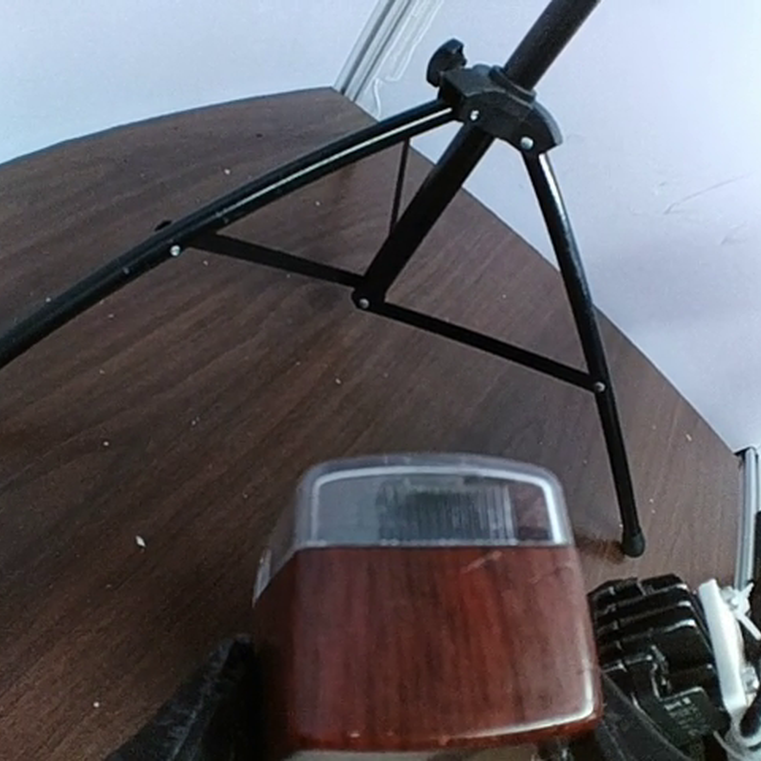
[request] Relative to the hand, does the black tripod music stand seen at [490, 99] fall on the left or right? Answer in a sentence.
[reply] The lateral correction needed for the black tripod music stand seen at [490, 99] is to the right.
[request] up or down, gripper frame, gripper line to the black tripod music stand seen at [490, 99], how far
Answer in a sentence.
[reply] In the gripper's frame, the black tripod music stand seen at [490, 99]'s up/down displacement from the approach line is 120 millimetres up.
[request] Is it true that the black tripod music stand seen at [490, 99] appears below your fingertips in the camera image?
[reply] No.
